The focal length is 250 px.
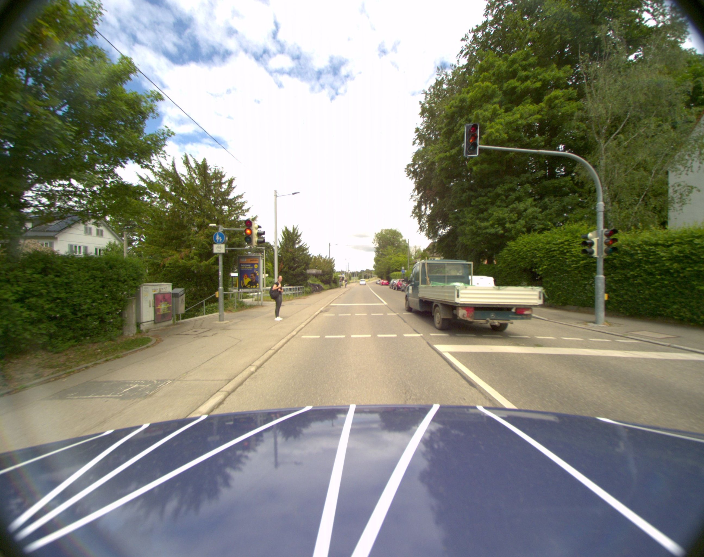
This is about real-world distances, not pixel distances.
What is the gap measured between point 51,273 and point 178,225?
7063mm

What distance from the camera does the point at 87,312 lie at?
17.3 feet

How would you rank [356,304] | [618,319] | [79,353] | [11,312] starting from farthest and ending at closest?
[356,304] → [618,319] → [79,353] → [11,312]

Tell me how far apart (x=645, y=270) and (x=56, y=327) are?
52.3 feet

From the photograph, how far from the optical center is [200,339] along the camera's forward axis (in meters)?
6.88

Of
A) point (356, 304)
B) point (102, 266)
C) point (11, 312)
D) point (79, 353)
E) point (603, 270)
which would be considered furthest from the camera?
point (356, 304)

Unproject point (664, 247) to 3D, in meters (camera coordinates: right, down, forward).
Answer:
(9.65, -1.04, 7.66)

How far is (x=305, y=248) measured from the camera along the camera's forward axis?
78.0ft

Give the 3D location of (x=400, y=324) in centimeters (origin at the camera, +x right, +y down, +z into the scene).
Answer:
(168, 155, 883)

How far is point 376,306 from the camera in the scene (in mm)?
14631

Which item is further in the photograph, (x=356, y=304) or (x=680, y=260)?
(x=356, y=304)

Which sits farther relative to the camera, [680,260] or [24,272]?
[680,260]

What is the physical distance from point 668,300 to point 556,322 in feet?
20.4

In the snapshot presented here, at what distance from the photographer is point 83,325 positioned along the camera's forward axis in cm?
553

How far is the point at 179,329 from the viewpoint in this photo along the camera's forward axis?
824 cm

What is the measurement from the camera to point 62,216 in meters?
5.40

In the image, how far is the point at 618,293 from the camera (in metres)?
9.08

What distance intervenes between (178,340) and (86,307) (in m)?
2.09

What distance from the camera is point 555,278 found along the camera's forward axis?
467 inches

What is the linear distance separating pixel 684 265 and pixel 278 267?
832 inches

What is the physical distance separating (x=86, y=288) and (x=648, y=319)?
52.2 ft

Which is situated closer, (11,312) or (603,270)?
(11,312)

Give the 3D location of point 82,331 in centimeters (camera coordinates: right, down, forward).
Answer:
(-590, 109, 539)
